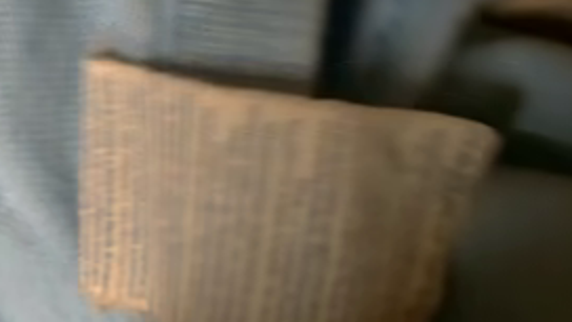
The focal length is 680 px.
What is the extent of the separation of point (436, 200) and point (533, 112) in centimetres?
1.5

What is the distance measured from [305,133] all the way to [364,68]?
1.3 centimetres

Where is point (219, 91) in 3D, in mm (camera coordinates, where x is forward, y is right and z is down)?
(77, -8, -8)

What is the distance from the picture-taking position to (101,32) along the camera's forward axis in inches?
3.33

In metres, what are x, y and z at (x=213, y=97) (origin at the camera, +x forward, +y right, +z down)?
(0.076, -0.008, -0.007)

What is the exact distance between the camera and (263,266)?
7.9cm

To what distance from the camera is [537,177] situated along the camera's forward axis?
0.253 feet

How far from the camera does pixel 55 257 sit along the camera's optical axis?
9.7cm

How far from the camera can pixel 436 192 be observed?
0.077 metres

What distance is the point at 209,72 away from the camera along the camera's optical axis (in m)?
0.079

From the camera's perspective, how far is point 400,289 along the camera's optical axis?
0.263ft

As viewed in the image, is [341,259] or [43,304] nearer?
[341,259]

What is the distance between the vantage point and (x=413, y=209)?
7.7 centimetres

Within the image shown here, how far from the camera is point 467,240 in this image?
0.079 metres

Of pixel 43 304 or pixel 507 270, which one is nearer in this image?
pixel 507 270

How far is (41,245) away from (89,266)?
0.012 meters

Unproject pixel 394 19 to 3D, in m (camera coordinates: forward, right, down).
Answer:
(0.081, 0.012, -0.016)

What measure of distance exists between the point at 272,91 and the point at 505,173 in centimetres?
2.7

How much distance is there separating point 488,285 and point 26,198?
0.063 m
